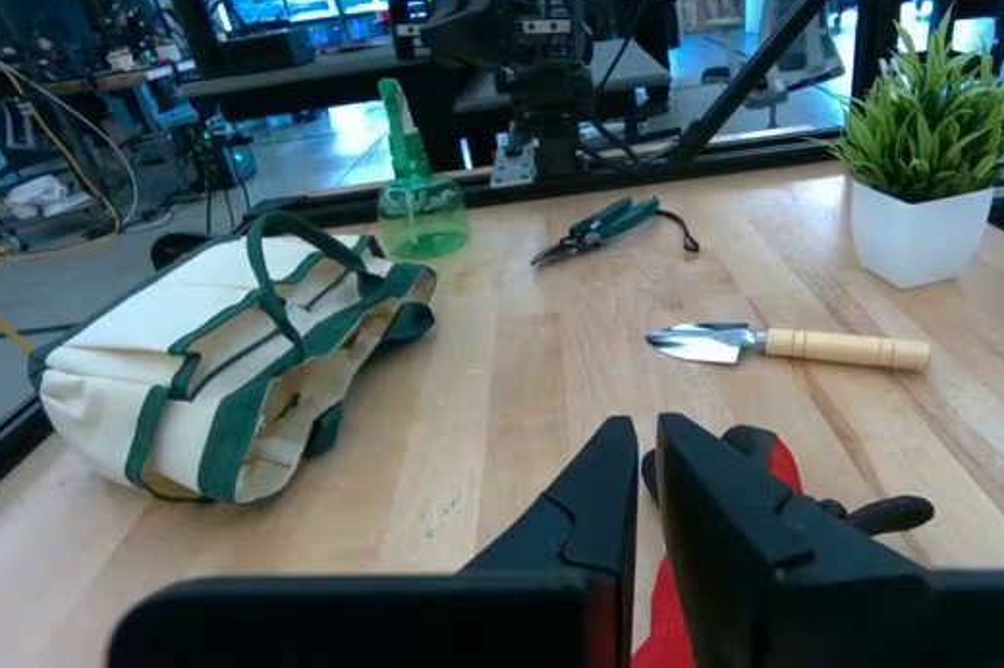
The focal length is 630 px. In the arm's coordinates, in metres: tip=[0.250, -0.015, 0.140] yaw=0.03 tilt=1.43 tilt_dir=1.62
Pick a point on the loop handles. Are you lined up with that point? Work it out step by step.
Loop handles: pixel (257, 255)
Going straight down, the gripper lands: below the picture
Error right in the picture ≈ -0.208 m
Error up in the picture ≈ 0.252 m
Picture right, in the arm's axes = (cos(yaw), sin(yaw)) = (cos(0.03), sin(0.03)) = (1.000, 0.030)
Picture up, in the arm's axes = (-sin(yaw), cos(yaw)) = (-0.030, 1.000)
Move = error right · picture right + error up · picture up = -0.208 · (1.000, 0.030) + 0.252 · (-0.030, 1.000) = (-0.216, 0.246) m
Goal = tip + move = (0.250, -0.015) + (-0.216, 0.246) = (0.034, 0.231) m
Distance to move = √((-0.216)² + 0.246²) = 0.327 m
Lined up (within 0.02 m)? 0.327 ≥ 0.02, so no
